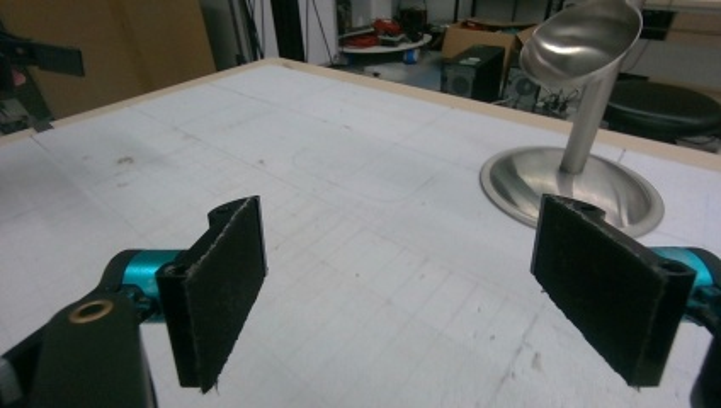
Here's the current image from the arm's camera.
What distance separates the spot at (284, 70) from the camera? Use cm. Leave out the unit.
66
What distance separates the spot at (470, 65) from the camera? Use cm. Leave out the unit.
159
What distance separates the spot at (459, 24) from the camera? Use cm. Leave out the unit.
253
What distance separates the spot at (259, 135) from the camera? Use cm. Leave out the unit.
45
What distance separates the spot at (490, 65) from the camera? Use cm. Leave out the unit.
167
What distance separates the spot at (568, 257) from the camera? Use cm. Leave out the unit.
9
